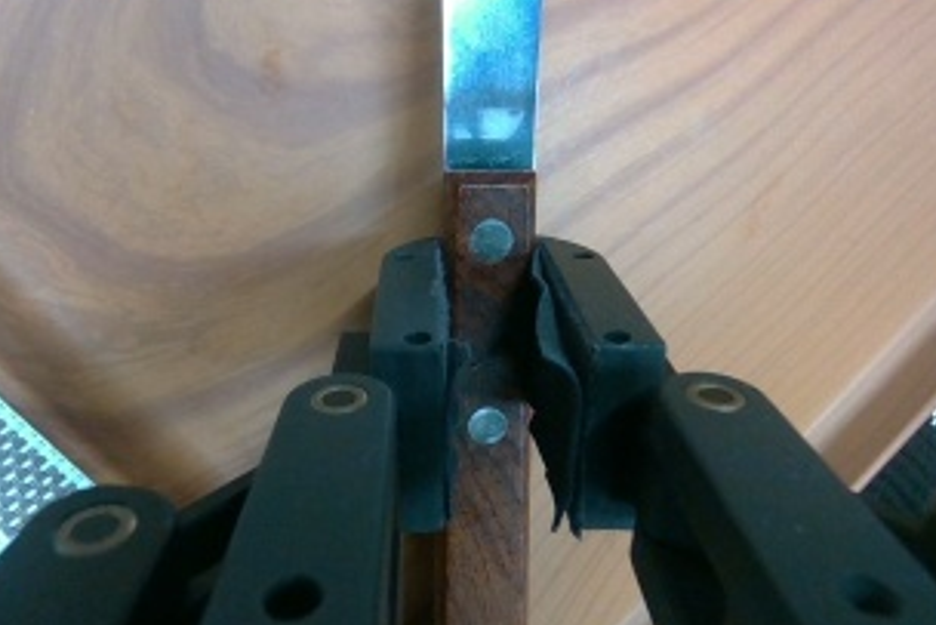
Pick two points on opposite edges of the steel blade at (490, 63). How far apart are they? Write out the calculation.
Physical span ≈ 1.3 cm
Opposite edges: (444, 63), (537, 63)
Span in pixels = 537 − 444 = 93 px
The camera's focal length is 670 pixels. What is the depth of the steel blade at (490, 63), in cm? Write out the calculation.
Distance from the camera = focal length × physical span / span in pixels = 670 × 1.3 / 93 = 9.4 cm
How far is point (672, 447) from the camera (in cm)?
7.1
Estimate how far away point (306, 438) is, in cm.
6.7
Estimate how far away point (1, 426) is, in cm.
9.5
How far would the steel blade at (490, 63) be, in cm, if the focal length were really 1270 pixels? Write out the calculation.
Distance from the camera = focal length × physical span / span in pixels = 1270 × 1.3 / 93 = 17.8 cm
